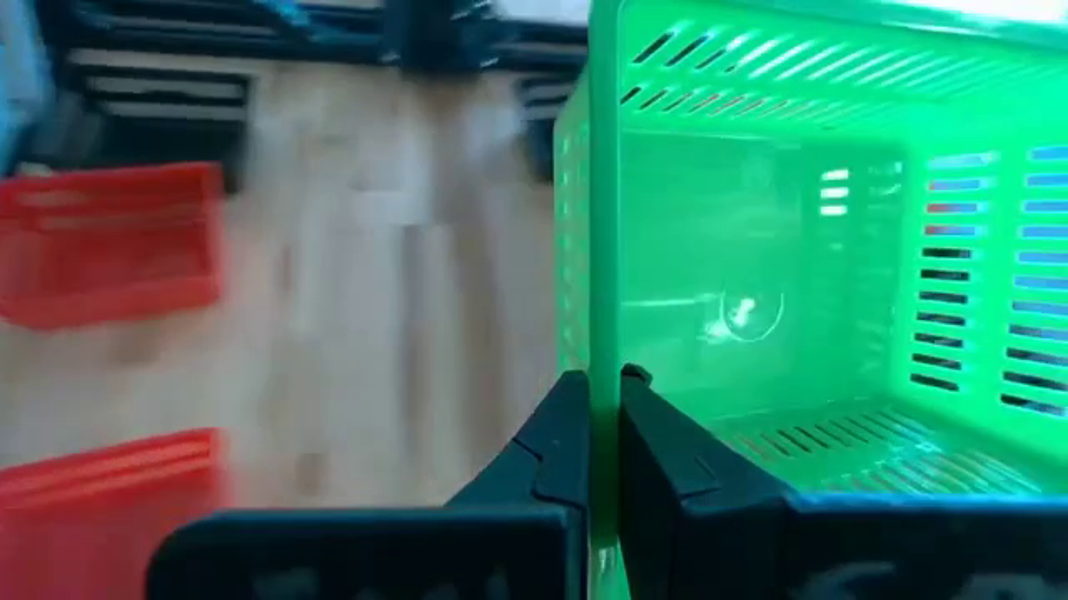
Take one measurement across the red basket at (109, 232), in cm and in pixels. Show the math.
Real size ≈ 12.0 cm
Edge pixels: (104, 170), (116, 319)
Apparent size = √((116 - 104)² + (319 - 170)²) = 149 px
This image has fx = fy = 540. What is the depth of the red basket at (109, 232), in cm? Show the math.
Distance = focal length × real size / apparent size = 540 × 12.0 / 149 = 43.5 cm
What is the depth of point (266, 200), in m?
0.495
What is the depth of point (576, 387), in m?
0.096
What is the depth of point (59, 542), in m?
0.342
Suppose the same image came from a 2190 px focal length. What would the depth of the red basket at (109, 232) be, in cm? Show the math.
Distance = focal length × real size / apparent size = 2190 × 12.0 / 149 = 176.4 cm
